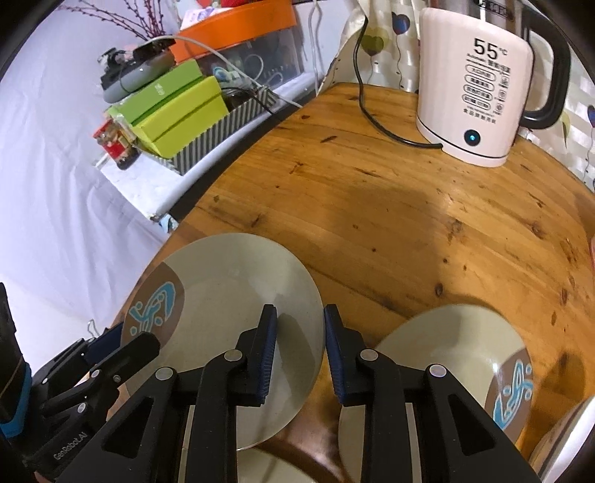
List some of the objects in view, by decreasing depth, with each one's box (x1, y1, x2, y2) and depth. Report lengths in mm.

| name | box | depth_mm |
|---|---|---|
| striped box | [141, 89, 277, 176] | 295 |
| green box | [107, 60, 203, 126] | 244 |

